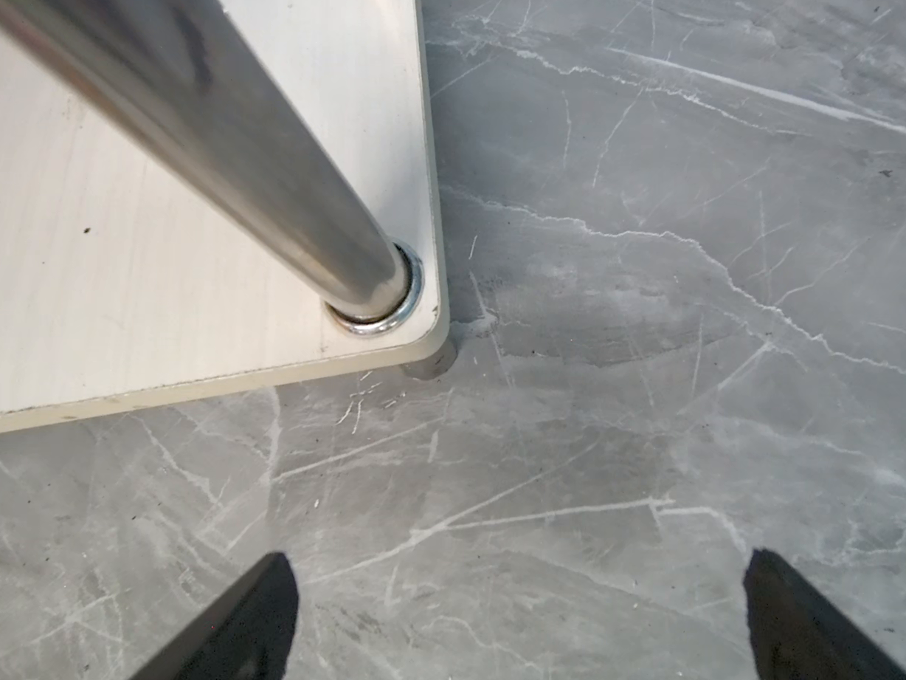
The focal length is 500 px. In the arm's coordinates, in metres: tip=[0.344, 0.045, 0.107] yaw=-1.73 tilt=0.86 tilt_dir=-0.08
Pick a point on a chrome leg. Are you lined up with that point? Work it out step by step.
Chrome leg: at (172, 80)
Where the gripper would land if it went straight down: (536, 545)
Error right in the image ≈ -0.040 m
Error up in the image ≈ 0.060 m
Image right, in the arm's axes = (cos(yaw), sin(yaw)) = (cos(-1.73), sin(-1.73)) = (-0.159, -0.987)
Image up, in the arm's axes = (-sin(yaw), cos(yaw)) = (0.987, -0.159)
Move = error right × image right + error up × image up = -0.040 × (-0.159, -0.987) + 0.060 × (0.987, -0.159) = (0.066, 0.030) m
New position = tip + move = (0.344, 0.045) + (0.066, 0.030) = (0.410, 0.075) m
Distance to move = √(0.066² + 0.030²) = 0.072 m
Lined up (within 0.02 m)? 0.072 ≥ 0.02, so no
